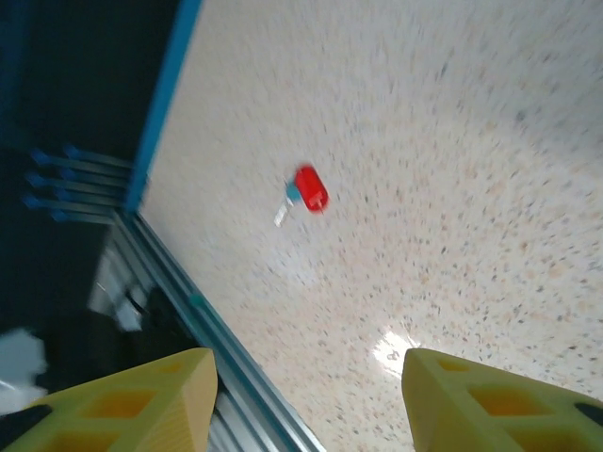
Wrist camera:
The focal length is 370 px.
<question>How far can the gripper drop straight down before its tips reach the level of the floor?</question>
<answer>169mm</answer>
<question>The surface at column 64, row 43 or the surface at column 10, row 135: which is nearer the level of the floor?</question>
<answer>The surface at column 64, row 43</answer>
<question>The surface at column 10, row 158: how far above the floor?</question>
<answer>159mm</answer>
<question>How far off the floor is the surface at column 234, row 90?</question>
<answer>0mm</answer>
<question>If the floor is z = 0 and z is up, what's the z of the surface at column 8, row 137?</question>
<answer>166mm</answer>
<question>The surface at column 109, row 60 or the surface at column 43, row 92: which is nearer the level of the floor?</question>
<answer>The surface at column 109, row 60</answer>
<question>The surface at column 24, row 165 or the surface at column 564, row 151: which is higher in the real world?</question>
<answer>The surface at column 24, row 165</answer>
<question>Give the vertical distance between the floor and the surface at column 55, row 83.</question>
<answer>126mm</answer>
